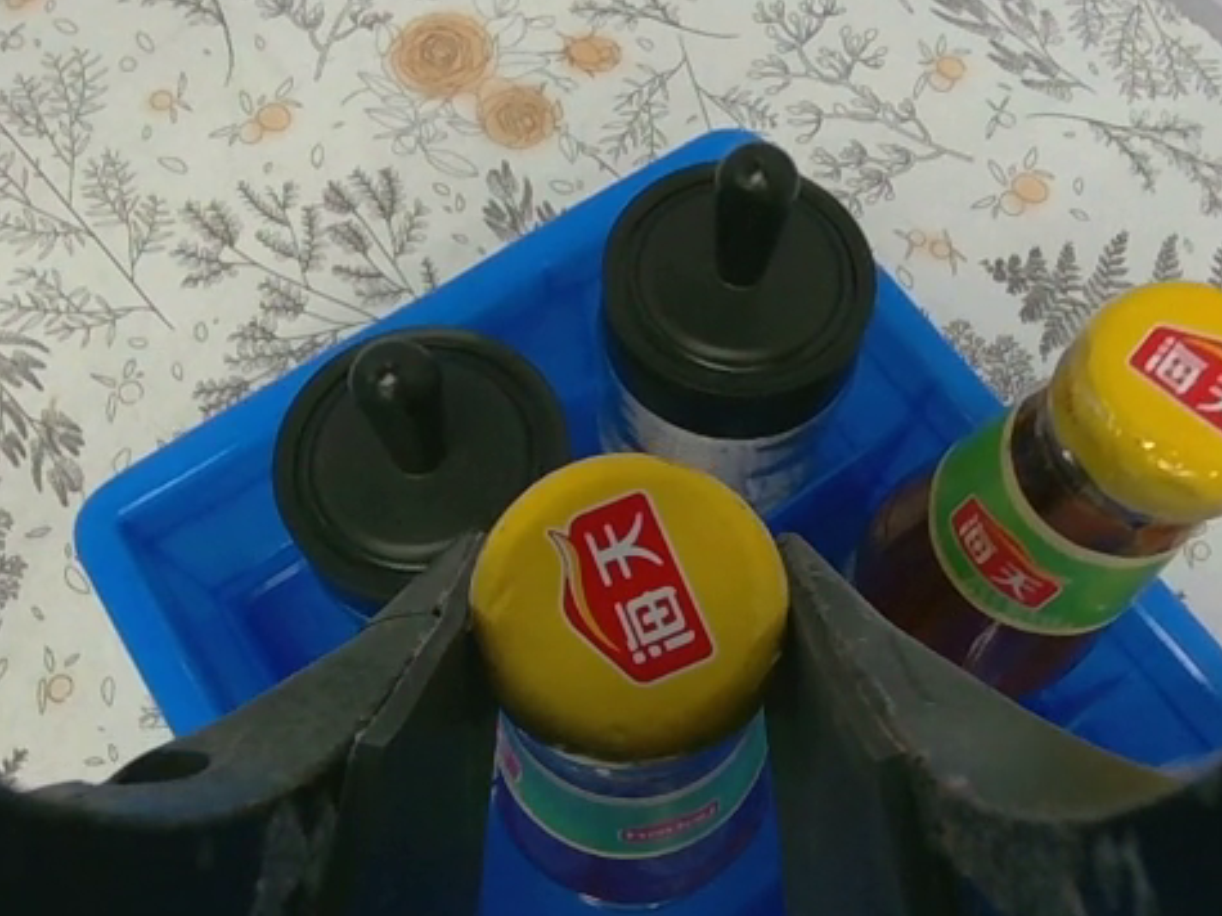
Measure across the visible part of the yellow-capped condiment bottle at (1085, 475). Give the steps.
True span: about 3.3 cm
Edge pixels: (1021, 404), (1164, 563)
Span in pixels = sqrt((1164 - 1021)^2 + (563 - 404)^2) = 214 px
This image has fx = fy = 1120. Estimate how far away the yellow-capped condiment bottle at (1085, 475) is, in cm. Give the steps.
Distance = focal length * true span / span in pixels = 1120 * 3.3 / 214 = 17.3 cm
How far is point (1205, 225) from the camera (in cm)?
39.3
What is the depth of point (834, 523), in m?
0.318
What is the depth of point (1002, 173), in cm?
39.9
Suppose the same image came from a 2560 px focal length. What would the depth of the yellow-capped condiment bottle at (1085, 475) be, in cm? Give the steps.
Distance = focal length * true span / span in pixels = 2560 * 3.3 / 214 = 39.5 cm
